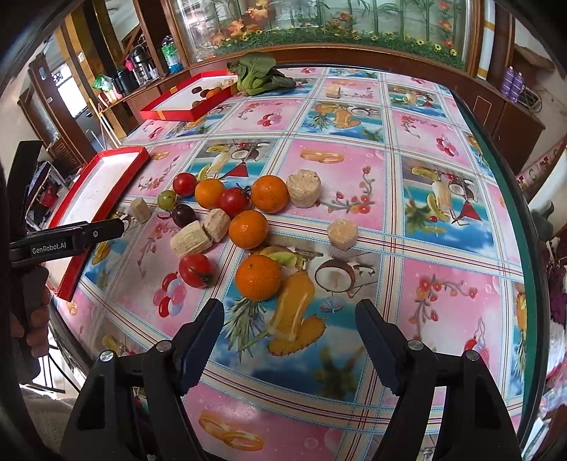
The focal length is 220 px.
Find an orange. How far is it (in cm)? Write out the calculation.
Position in the image: (258, 274)
Edges: (247, 298), (270, 257)
Size in the image = sqrt((270 - 247)^2 + (298 - 257)^2) = 47 px
Physical size ≈ 3.5 cm
Distance = focal length * physical size / size in the image = 220 * 3.5 / 47 = 16.4 cm
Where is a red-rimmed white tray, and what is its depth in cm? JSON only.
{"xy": [111, 164], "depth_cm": 33.8}
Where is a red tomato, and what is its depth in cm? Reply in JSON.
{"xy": [195, 268], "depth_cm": 16.6}
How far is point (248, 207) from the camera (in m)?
0.210
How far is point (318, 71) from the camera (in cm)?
43.2
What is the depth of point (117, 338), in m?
0.162
